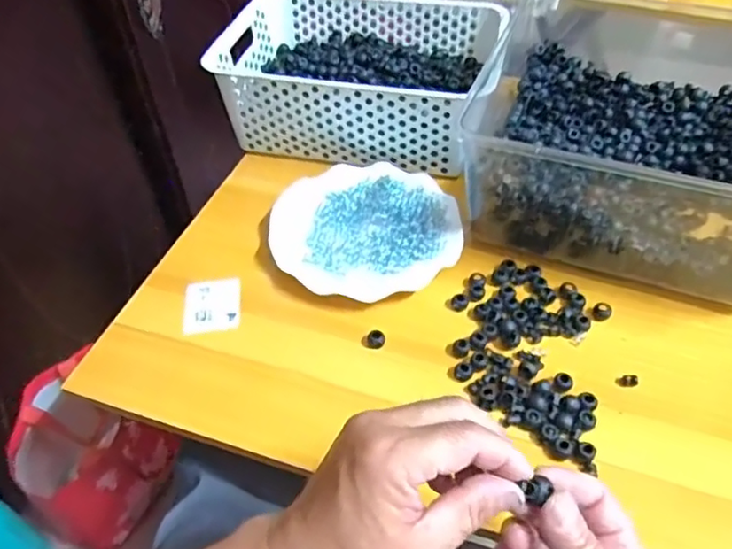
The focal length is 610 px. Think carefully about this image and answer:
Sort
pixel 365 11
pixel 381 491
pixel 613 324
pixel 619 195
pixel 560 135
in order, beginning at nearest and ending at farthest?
pixel 381 491 < pixel 613 324 < pixel 619 195 < pixel 560 135 < pixel 365 11

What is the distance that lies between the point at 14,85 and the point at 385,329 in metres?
0.560

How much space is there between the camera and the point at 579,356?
50.7 cm

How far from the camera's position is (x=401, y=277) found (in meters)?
0.567

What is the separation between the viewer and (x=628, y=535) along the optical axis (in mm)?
334

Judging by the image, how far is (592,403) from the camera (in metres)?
0.471

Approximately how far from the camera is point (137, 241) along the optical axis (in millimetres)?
959

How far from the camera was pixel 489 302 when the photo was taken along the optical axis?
545mm

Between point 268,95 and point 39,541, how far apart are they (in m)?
0.694

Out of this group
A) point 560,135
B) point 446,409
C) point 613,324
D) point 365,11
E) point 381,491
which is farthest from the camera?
point 365,11

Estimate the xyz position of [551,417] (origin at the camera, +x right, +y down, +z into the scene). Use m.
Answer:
(0.142, 0.109, 0.466)

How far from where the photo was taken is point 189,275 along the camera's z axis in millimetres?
591

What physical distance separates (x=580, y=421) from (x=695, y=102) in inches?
15.89

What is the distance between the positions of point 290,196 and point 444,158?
0.169m

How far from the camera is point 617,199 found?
0.574 metres

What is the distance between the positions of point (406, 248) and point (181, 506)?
0.984 ft

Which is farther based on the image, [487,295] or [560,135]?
[560,135]

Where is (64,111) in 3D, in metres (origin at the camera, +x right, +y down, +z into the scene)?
(-0.402, -0.218, 0.812)

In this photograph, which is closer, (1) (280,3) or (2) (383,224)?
(2) (383,224)

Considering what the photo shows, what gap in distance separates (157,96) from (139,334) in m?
0.522

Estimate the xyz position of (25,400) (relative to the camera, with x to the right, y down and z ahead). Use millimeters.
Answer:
(-456, 169, 816)

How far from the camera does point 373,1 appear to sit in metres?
0.747
